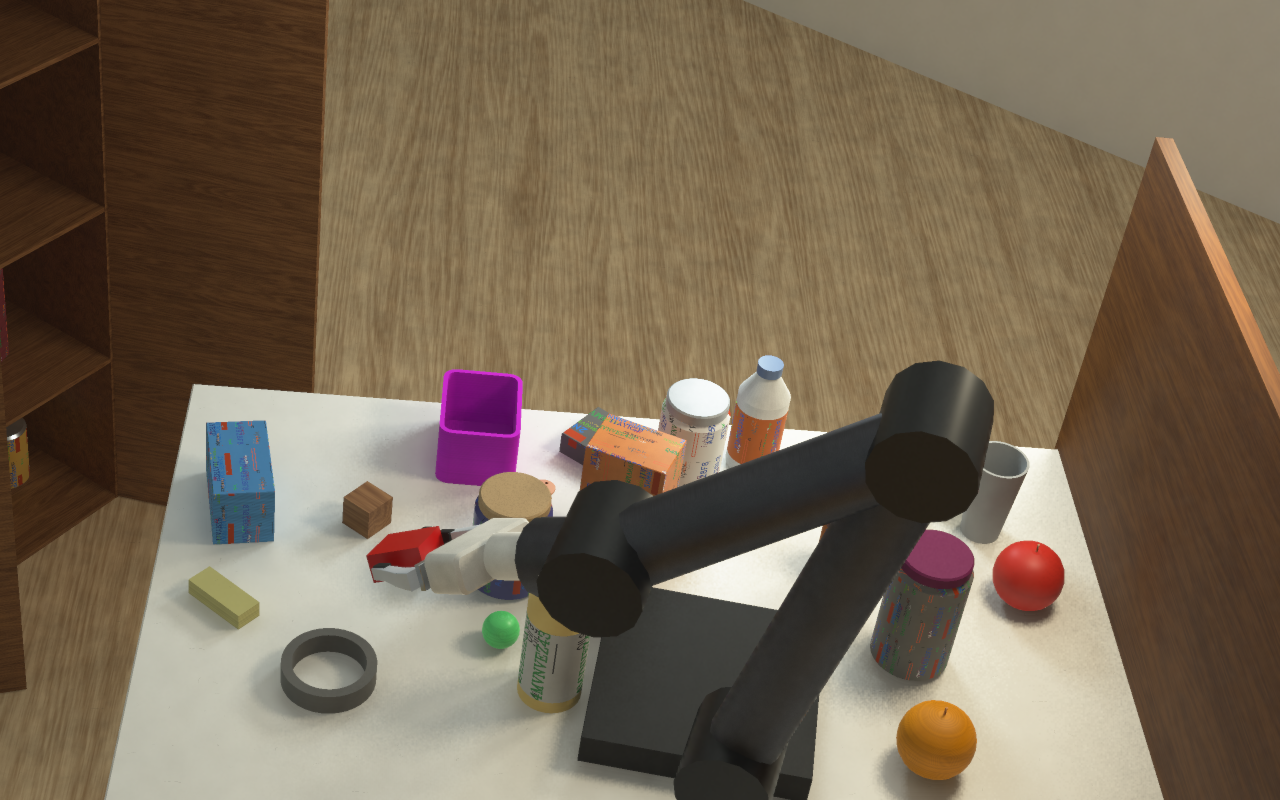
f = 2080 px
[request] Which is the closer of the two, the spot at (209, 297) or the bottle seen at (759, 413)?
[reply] the bottle seen at (759, 413)
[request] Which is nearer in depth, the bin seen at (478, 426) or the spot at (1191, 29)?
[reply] the bin seen at (478, 426)
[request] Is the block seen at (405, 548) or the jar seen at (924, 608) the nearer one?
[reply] the block
